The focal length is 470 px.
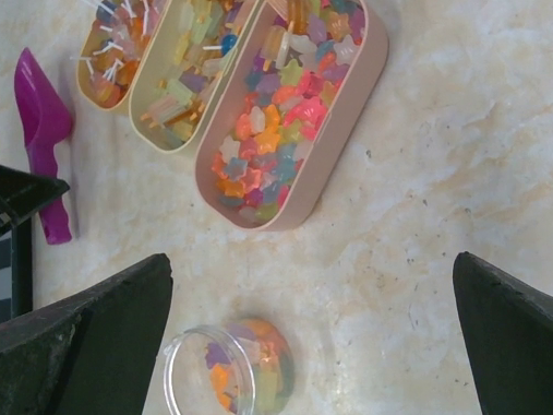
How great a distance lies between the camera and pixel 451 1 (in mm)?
313

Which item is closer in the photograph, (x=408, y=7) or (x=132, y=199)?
(x=408, y=7)

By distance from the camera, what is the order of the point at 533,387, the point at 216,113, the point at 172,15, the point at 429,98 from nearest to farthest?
the point at 533,387
the point at 429,98
the point at 216,113
the point at 172,15

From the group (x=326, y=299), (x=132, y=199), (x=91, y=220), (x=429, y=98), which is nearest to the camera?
(x=429, y=98)

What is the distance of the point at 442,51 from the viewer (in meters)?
0.315

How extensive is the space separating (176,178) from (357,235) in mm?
202

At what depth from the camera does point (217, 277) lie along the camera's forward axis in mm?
421

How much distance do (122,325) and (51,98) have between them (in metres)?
0.505

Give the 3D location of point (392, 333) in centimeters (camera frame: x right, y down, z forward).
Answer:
(8.0, 8.7, 32.1)

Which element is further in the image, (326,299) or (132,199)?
(132,199)

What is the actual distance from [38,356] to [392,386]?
0.281 meters

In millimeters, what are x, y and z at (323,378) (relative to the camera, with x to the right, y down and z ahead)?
(35, 126, 351)

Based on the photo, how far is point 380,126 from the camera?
1.111 feet

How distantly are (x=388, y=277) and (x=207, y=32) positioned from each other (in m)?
0.269

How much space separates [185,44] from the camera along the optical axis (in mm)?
435

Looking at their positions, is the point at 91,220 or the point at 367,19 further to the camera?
the point at 91,220

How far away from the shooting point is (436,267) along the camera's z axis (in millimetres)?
306

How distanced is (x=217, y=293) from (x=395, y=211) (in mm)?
178

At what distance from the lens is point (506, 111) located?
0.286 m

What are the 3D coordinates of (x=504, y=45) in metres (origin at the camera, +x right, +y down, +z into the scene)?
(0.148, -0.105, 0.290)

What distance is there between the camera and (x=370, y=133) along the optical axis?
1.126ft

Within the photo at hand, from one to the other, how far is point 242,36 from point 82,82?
0.709ft

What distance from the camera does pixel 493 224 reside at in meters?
0.286
